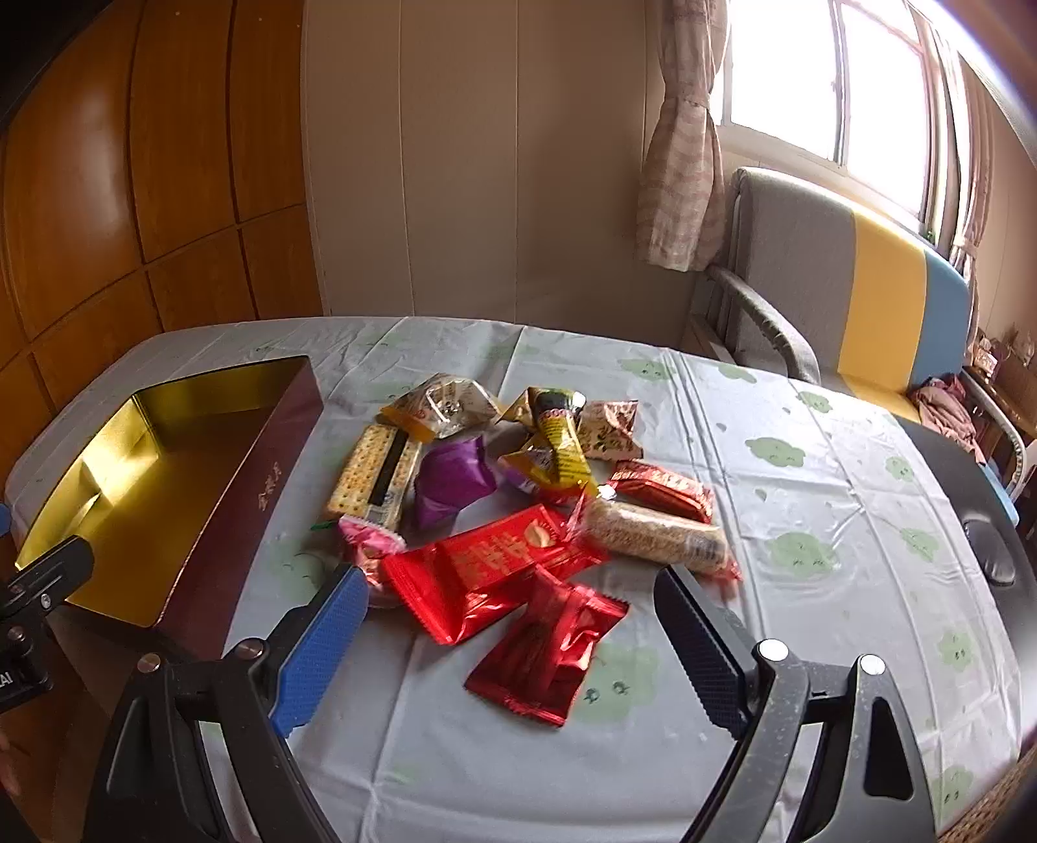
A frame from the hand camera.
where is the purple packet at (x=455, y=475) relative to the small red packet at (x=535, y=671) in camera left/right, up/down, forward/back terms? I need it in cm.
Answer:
4.4 left, 8.8 up and 7.2 forward
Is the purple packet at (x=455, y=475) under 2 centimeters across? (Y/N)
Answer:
N.
